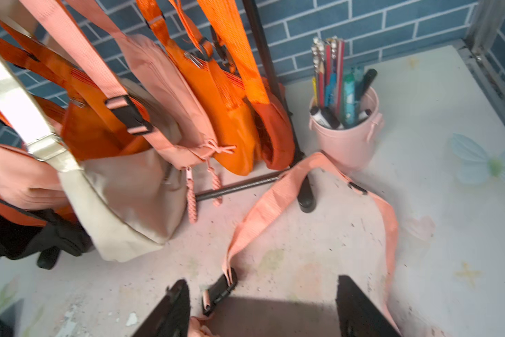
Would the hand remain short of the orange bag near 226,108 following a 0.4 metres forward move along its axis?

no

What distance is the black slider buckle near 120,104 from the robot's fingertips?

about 0.320 metres

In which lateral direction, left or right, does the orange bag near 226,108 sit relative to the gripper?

left

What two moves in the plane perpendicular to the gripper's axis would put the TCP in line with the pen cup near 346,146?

right: 0.132 metres; down: 0.059 metres

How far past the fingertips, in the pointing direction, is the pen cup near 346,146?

about 0.254 metres

